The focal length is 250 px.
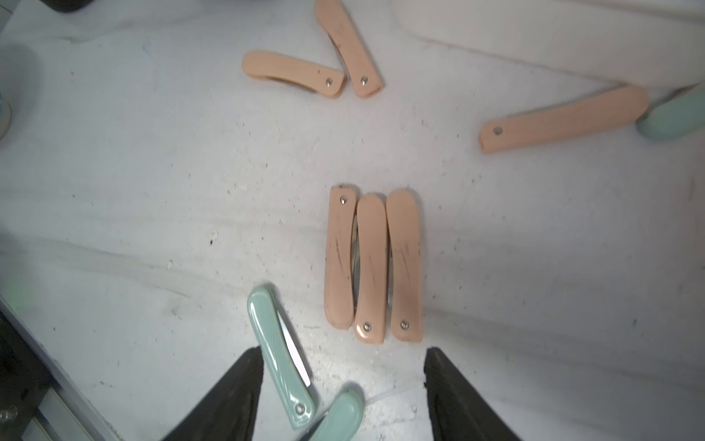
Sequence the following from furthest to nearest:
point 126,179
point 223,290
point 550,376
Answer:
point 126,179 → point 223,290 → point 550,376

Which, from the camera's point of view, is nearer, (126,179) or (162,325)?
(162,325)

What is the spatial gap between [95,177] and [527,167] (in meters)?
0.400

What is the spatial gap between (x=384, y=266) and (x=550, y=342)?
0.113 meters

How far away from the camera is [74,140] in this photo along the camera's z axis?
27.3cm

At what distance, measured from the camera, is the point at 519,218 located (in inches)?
6.78

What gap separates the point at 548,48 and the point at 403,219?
15.7cm

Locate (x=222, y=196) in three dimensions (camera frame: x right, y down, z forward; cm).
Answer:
(-11.0, -2.0, 22.4)

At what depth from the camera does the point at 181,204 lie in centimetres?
23.2

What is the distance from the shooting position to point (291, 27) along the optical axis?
23.7 cm

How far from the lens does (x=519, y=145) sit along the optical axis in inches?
6.81

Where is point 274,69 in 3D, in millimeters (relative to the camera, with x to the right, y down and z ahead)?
(-62, -127, 224)

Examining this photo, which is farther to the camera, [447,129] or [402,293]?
[447,129]

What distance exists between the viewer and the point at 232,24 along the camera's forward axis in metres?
0.253

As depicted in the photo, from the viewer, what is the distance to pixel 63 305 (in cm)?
24.0

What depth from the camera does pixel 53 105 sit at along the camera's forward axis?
0.947 feet

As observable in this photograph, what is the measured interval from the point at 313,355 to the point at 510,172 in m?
0.191

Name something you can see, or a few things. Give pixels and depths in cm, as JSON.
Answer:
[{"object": "mint-green knife", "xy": [280, 344], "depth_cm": 18.4}]
